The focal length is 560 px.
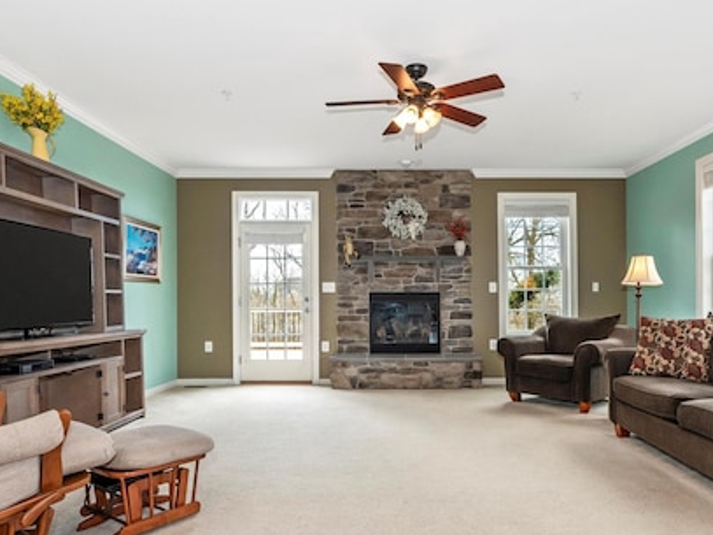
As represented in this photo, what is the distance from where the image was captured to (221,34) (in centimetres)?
345

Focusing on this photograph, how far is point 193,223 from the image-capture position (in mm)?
6904

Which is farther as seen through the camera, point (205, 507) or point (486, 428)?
point (486, 428)

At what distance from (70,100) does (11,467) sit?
3.50 m

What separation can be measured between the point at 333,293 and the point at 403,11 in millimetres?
4053

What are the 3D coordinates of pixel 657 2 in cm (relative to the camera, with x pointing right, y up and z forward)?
(162, 141, 298)

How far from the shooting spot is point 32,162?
3730mm

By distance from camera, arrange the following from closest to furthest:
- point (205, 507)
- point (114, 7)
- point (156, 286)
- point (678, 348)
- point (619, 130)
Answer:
point (205, 507), point (114, 7), point (678, 348), point (619, 130), point (156, 286)

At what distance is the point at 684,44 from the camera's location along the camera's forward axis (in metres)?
3.44

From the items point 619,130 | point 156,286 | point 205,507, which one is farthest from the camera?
point 156,286

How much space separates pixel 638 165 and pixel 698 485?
454 cm

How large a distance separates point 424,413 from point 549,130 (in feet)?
9.44

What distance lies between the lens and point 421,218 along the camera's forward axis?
6728mm

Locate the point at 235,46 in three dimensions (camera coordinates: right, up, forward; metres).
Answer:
(-0.74, 1.36, 3.61)

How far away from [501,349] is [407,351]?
1.42m

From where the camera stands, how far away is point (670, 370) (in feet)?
12.3

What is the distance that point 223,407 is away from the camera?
5.28 m

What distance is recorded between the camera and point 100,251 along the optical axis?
4544mm

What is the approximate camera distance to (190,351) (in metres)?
6.81

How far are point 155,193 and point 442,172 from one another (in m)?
3.30

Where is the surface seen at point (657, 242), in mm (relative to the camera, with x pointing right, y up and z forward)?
(3320, 263, 5925)

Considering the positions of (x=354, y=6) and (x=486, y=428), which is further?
(x=486, y=428)

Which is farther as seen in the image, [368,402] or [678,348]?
[368,402]
